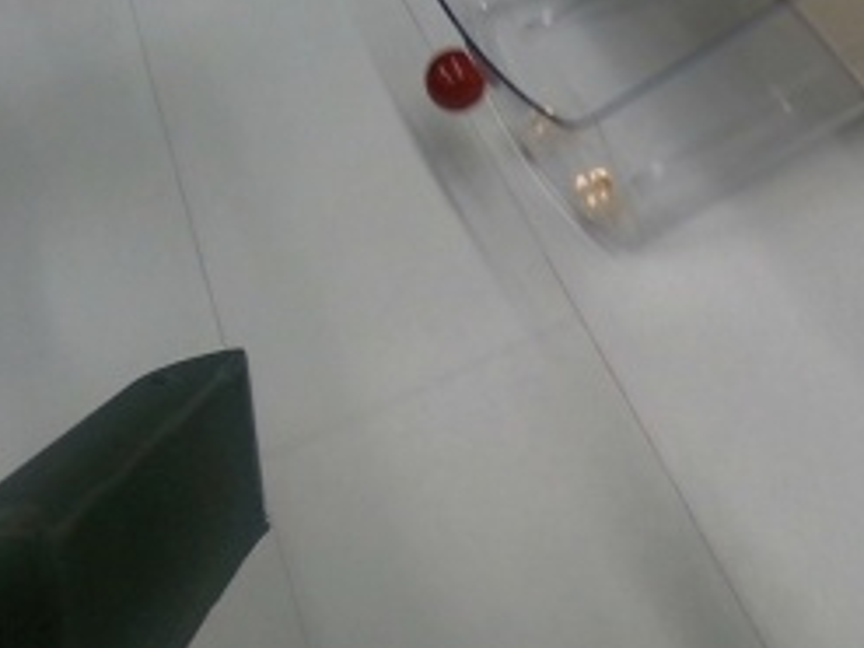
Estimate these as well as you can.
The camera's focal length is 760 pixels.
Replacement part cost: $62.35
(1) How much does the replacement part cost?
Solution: The replacement part costs $62.35.
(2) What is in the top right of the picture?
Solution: It's a clear, see-through plastic container or cover.
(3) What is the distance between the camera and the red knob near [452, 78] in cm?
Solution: The camera sees the red knob near [452, 78] at a depth of 20.8cm.
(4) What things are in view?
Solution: Shiny red ball or knob, clear plastic container, small gold-coloured piece, dark gripper finger, pale surface
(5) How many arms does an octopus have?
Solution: Eight arms
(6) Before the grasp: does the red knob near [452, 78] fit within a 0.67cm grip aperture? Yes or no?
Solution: no
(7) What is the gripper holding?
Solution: The gripper doesn't appear to be holding anything.
